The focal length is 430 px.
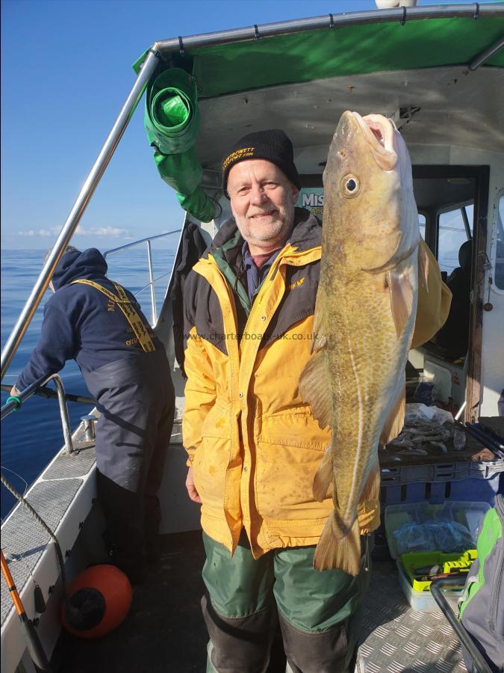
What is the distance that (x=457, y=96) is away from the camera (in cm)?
339

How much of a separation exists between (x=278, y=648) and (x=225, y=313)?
7.99 ft

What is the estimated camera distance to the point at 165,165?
2707 millimetres

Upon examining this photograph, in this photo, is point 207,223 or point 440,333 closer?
point 207,223

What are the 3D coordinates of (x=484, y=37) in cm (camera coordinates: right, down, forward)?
(135, -173, 247)

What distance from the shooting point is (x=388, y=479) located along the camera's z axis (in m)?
3.54

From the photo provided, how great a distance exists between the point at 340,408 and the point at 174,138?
5.53ft

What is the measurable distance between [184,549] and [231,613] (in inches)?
85.1

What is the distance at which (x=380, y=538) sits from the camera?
3.54 metres

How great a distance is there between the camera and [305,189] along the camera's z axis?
5074 mm

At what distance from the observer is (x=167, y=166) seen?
272 centimetres

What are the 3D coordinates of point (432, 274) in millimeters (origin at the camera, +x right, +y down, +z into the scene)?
(693, -236, 1635)

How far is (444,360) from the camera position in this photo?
6.36 meters

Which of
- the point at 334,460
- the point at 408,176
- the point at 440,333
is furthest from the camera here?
the point at 440,333

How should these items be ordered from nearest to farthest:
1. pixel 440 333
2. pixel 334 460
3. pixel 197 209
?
pixel 334 460, pixel 197 209, pixel 440 333

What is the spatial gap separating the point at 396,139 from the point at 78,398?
3411 millimetres

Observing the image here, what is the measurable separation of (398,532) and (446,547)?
0.37 meters

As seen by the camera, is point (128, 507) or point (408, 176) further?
point (128, 507)

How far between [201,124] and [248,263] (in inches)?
80.5

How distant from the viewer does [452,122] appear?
407 centimetres

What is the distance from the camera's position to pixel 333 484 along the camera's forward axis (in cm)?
179

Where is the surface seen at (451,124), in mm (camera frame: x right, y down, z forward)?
(1934, -2054, 4133)

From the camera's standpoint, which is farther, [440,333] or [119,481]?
[440,333]
